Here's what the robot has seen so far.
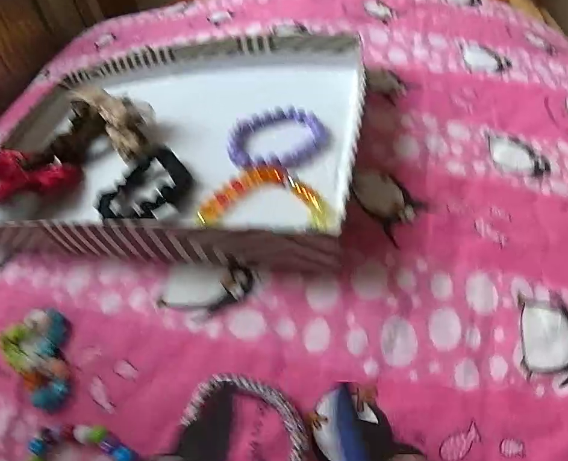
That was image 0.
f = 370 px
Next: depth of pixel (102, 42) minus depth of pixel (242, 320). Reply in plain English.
The gap is 28.2 cm.

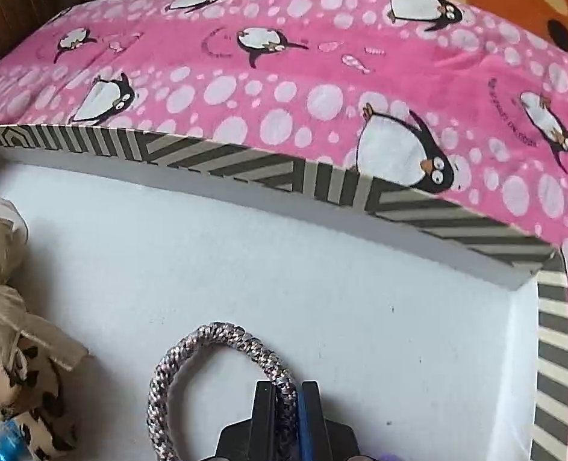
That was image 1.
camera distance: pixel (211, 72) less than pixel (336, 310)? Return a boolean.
False

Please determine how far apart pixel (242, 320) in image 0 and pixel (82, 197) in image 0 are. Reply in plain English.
Just about 17.1 cm.

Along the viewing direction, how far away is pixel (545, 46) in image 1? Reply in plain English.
Its depth is about 20.0 cm.

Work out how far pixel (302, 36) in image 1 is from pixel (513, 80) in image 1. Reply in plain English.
Roughly 14.2 cm in a straight line.

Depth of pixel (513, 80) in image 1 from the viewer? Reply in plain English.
About 19.8 cm.

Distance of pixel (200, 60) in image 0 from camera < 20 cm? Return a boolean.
False

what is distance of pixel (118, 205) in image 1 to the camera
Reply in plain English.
Roughly 17.0 cm from the viewpoint.

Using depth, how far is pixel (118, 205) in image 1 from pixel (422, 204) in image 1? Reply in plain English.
Somewhere around 13.7 cm.

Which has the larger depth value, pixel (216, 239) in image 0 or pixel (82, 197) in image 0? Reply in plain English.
Pixel (82, 197) in image 0.

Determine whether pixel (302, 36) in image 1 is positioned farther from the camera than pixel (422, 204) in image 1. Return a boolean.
True

